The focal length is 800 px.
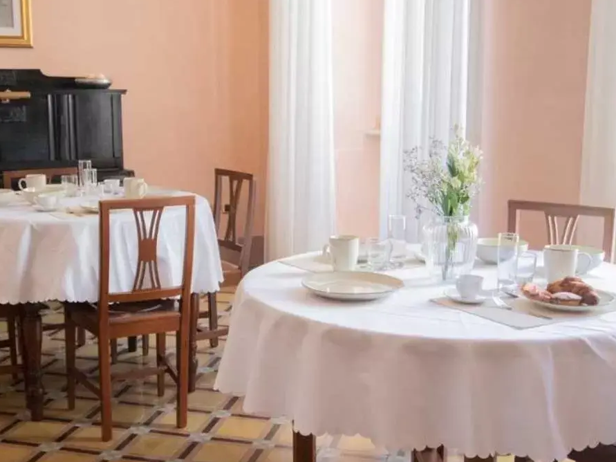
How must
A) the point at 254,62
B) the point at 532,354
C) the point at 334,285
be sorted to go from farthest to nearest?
the point at 254,62 → the point at 334,285 → the point at 532,354

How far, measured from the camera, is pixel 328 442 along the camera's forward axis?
3325 mm

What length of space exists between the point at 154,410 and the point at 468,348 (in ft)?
7.08

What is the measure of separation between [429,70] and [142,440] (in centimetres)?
248

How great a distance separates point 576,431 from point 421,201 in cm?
289

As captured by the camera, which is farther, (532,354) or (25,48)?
(25,48)

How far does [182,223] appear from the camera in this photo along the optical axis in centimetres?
354

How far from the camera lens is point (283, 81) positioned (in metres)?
5.84

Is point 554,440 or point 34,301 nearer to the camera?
point 554,440

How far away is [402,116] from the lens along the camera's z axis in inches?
184

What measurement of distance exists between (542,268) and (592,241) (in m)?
1.17

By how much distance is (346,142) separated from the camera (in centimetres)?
627

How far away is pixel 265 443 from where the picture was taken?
3.27 meters

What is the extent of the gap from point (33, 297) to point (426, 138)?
2327 millimetres

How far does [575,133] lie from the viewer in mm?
3839

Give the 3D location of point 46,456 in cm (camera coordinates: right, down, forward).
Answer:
(-104, 90, 311)

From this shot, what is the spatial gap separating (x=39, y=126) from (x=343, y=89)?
232 centimetres

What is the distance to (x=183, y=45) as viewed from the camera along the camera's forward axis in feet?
20.4

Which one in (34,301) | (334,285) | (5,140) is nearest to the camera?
(334,285)

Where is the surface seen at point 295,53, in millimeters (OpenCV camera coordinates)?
(-98, -1272, 5745)

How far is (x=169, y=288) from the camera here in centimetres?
339

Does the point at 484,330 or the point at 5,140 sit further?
the point at 5,140

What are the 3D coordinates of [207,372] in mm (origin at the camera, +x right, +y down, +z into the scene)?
(-525, 734, 4120)
